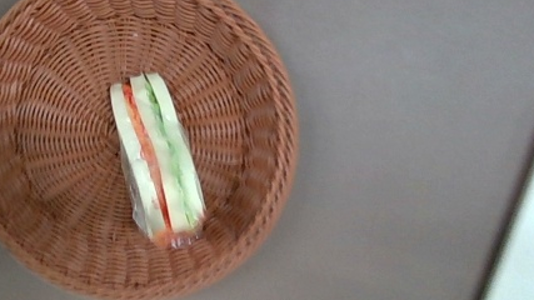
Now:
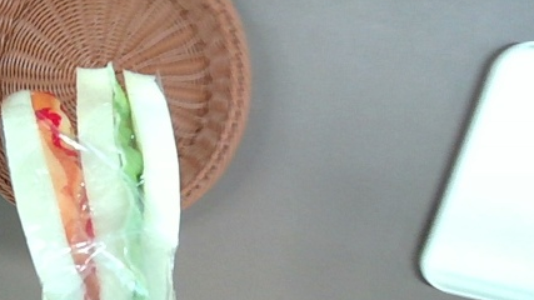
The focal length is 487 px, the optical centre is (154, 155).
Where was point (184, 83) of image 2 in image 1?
[220, 137]
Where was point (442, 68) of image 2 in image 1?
[497, 121]
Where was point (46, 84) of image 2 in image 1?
[68, 137]
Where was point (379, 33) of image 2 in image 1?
[430, 84]
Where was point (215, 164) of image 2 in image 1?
[260, 228]
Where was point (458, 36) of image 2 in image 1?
[514, 88]
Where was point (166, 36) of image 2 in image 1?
[201, 87]
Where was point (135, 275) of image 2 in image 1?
moved
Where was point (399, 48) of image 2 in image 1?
[451, 100]
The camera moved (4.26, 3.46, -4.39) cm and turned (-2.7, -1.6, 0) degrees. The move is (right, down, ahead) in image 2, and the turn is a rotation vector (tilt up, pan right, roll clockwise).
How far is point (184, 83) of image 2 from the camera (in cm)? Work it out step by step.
In image 1: (220, 137)
Lens distortion: small
Without the rotation = (220, 137) rotated by (2.7, 1.6, 0) degrees = (234, 114)
Parallax in x = 234 - 184 = 50 px
Pixels from centre = 234 - 154 = 80 px
Depth = (focal length · move right - pixels from centre · move ahead) / parallax = (487 · 4.26 - 80 · (-4.39)) / 50 = (2074.62 - (-351.2)) / 50 = 2425.82 / 50 = 48.5 cm
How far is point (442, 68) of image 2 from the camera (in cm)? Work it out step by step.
In image 1: (497, 121)
Lens distortion: small
Without the rotation = (497, 121) rotated by (2.7, 1.6, 0) degrees = (519, 97)
Parallax in x = 519 - 442 = 77 px
Pixels from centre = 519 - 154 = 365 px
Depth = (focal length · move right - pixels from centre · move ahead) / parallax = (487 · 4.26 - 365 · (-4.39)) / 77 = (2074.62 - (-1602.35)) / 77 = 3676.97 / 77 = 47.8 cm
